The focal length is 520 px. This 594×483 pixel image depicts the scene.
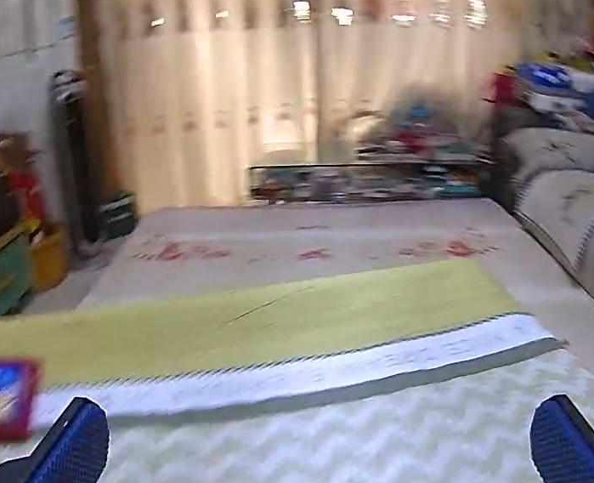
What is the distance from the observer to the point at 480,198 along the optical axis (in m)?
2.583

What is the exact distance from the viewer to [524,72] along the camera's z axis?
2.315m

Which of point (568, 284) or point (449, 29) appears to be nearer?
point (568, 284)

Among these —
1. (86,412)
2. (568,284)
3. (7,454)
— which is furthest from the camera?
(568,284)

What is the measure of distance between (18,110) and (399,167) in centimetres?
199.6

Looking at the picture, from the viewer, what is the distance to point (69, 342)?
19.13 inches

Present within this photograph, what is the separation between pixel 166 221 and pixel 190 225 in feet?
0.583

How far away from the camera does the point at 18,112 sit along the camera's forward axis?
2292 millimetres

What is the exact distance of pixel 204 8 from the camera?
8.717ft

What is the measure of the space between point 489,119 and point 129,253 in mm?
2005

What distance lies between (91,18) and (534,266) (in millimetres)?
2594

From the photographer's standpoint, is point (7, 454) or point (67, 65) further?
point (67, 65)

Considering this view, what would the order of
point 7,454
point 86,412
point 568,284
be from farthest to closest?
point 568,284, point 7,454, point 86,412

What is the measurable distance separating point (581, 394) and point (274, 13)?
2.722 m

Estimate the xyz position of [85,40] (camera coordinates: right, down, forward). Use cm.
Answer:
(-118.3, -112.8, 259.6)

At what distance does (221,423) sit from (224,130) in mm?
2645

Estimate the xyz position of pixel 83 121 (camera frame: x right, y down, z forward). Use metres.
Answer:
(-1.046, -0.595, 2.365)

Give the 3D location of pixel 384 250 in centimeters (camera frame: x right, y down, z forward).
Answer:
(34.3, 3.4, 202.9)

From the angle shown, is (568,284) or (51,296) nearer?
(568,284)

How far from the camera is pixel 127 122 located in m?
2.845

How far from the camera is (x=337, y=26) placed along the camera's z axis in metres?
2.730

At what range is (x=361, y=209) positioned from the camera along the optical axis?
2.500 meters

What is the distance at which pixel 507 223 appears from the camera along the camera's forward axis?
2236mm
